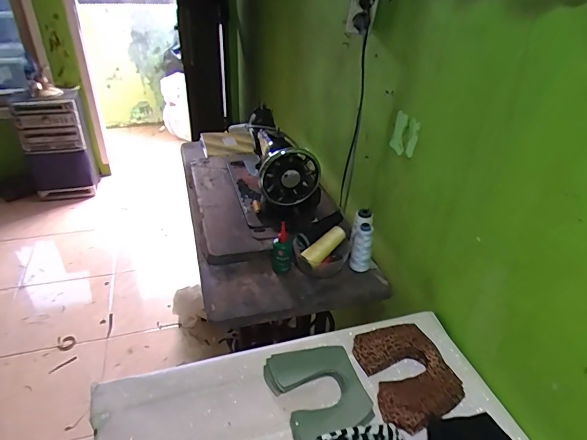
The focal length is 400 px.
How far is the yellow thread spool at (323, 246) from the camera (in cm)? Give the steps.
Opposite edges: (307, 261), (342, 228)
True span ~ 10.5 cm
Apparent span = sqrt((342 - 307)**2 + (261 - 228)**2) = 48 px
Depth = focal length * true span / apparent span = 400 * 10.5 / 48 = 87.5 cm
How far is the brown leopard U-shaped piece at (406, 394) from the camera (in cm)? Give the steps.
Opposite edges: (381, 328), (426, 426)
True span ~ 18.0 cm
Apparent span = sqrt((426 - 381)**2 + (426 - 328)**2) = 108 px
Depth = focal length * true span / apparent span = 400 * 18.0 / 108 = 66.7 cm
